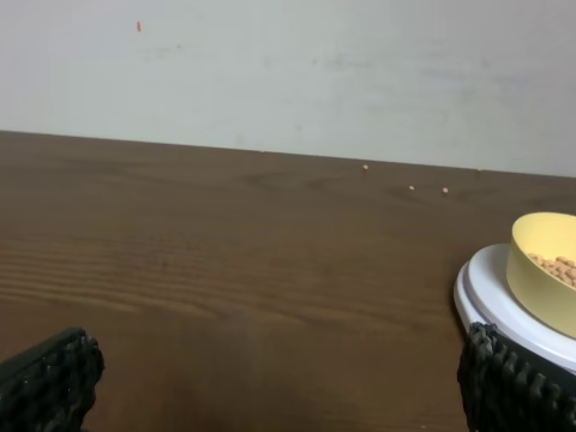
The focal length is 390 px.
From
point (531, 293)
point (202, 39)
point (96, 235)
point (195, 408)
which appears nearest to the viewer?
point (195, 408)

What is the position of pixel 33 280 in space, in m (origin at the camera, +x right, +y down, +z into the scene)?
(-0.221, 0.056, 0.332)

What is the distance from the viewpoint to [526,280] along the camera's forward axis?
28.6cm

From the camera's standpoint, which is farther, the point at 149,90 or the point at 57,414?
the point at 149,90

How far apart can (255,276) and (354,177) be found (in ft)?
0.87

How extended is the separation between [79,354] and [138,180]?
445 millimetres

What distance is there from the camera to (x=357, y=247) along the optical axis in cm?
41.6

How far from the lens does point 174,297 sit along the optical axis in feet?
1.09

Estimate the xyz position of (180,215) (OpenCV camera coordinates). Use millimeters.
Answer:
(-121, -1, 439)

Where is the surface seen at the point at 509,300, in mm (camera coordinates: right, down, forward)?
(175, 67, 309)

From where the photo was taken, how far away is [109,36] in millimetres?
527

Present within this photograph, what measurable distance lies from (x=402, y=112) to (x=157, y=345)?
1.543 feet

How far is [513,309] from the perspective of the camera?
11.84 inches

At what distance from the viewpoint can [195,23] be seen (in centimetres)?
51.8

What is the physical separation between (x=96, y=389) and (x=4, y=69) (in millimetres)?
523

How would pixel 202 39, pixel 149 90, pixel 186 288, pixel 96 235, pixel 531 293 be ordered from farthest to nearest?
pixel 149 90, pixel 202 39, pixel 96 235, pixel 186 288, pixel 531 293

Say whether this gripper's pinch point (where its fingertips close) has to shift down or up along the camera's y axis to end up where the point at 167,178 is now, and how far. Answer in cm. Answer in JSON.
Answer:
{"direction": "up", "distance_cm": 8.4}

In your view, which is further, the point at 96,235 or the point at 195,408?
the point at 96,235

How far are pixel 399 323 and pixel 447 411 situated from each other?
0.08 m

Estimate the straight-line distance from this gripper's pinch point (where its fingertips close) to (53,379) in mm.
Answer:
48

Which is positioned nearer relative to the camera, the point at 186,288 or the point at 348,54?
the point at 186,288

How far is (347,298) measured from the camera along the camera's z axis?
34.9cm

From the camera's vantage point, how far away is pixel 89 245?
0.38m

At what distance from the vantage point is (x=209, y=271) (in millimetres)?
363

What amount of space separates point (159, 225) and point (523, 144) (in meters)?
0.56

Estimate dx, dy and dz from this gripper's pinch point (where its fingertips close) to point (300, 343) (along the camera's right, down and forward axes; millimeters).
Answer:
(12, 65, 206)

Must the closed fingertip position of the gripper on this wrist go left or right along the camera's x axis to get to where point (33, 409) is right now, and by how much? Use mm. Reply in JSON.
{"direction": "left", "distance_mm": 45}
